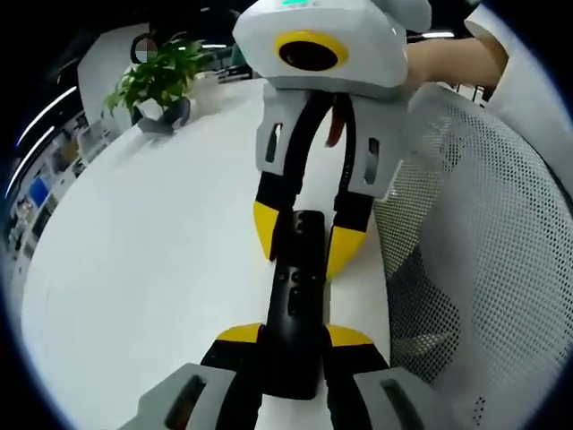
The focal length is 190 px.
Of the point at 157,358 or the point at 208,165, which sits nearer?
the point at 157,358

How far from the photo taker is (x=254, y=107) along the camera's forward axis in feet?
1.517

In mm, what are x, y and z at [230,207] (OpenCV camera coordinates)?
(-73, -26, 203)

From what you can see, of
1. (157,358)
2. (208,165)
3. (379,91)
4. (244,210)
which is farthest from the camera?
(208,165)

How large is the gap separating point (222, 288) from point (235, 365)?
0.092m

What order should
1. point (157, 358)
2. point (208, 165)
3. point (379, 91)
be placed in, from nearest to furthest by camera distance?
point (379, 91) → point (157, 358) → point (208, 165)

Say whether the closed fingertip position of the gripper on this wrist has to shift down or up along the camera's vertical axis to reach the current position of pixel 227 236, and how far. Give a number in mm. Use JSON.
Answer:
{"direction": "up", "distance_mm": 44}

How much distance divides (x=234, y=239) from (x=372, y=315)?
0.460 feet

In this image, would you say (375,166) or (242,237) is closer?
(375,166)

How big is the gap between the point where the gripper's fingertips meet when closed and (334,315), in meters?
0.035

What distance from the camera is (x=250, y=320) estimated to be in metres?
0.130

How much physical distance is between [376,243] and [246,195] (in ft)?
0.496

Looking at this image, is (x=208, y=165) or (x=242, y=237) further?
(x=208, y=165)

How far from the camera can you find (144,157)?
1.060ft

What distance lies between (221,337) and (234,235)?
0.111 meters

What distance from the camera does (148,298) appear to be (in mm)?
133

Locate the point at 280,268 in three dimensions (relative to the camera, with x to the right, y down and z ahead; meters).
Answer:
(-0.012, 0.030, 0.147)

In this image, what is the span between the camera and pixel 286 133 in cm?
11.1

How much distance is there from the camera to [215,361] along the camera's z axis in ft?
0.202

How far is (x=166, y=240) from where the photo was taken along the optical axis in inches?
6.90

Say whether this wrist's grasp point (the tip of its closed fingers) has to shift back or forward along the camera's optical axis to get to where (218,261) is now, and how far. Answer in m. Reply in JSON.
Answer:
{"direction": "forward", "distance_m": 0.037}

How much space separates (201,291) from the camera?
0.143 metres

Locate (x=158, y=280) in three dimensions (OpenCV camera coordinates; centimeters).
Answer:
(-13.5, 5.0, 14.6)

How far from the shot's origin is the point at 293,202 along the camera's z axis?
13.8 centimetres

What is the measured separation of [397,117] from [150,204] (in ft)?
0.978

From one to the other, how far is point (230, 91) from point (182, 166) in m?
0.765

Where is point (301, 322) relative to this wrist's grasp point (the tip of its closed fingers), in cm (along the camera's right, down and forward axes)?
(0.6, 0.7, -1.5)
